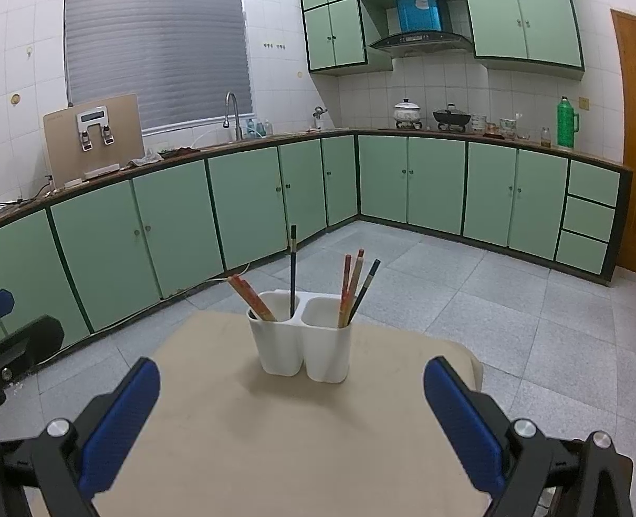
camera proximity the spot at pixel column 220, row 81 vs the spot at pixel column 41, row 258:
the spot at pixel column 41, row 258
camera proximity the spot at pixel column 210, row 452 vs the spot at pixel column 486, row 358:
the spot at pixel column 210, row 452
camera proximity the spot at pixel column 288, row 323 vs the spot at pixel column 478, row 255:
the spot at pixel column 288, row 323
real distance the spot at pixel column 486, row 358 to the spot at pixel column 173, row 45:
255cm
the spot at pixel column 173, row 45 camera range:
168cm
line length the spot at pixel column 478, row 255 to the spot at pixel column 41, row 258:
252cm
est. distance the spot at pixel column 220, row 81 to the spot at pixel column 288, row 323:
223cm
